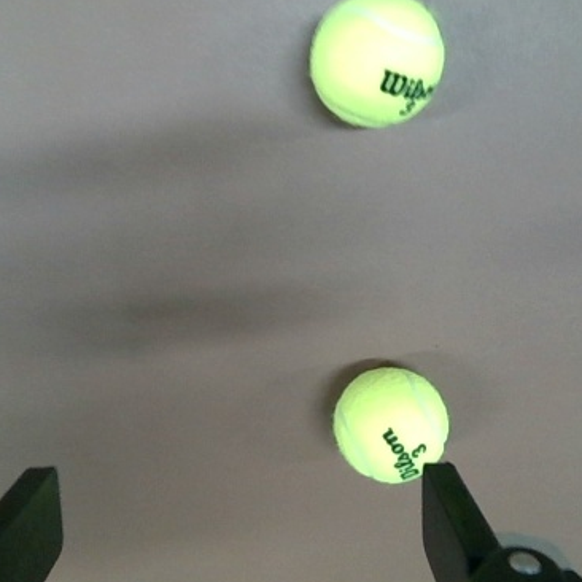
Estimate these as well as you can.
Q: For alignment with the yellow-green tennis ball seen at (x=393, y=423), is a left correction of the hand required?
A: Nope
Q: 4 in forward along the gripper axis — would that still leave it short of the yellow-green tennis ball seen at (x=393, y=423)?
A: Yep
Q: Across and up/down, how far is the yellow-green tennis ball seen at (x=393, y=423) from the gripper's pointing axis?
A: 3.0 in right, 2.3 in down
